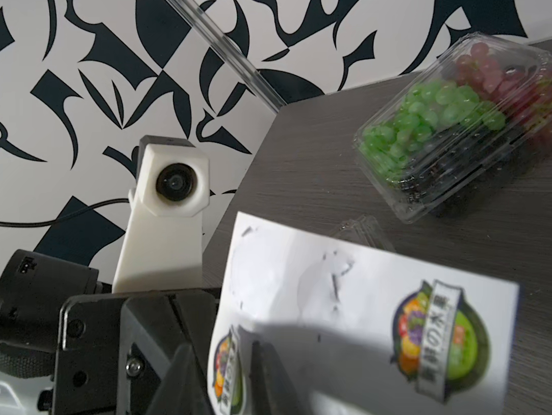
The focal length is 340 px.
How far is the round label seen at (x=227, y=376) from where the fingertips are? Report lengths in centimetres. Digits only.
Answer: 0.7
